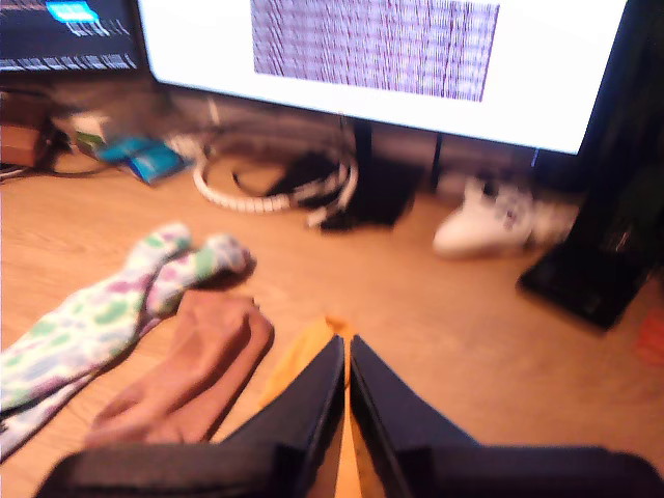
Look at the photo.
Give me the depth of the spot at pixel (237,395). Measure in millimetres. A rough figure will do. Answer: 381 mm
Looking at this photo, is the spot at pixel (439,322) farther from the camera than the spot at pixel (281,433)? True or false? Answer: True
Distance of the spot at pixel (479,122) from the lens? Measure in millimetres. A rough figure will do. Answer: 490 mm
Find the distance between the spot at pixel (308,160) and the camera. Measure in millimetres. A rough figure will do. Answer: 689 mm
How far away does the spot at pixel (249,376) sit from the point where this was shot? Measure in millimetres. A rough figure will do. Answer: 395 mm
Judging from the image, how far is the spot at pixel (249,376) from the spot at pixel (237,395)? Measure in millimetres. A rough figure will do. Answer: 20 mm
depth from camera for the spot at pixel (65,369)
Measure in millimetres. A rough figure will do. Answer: 385 mm
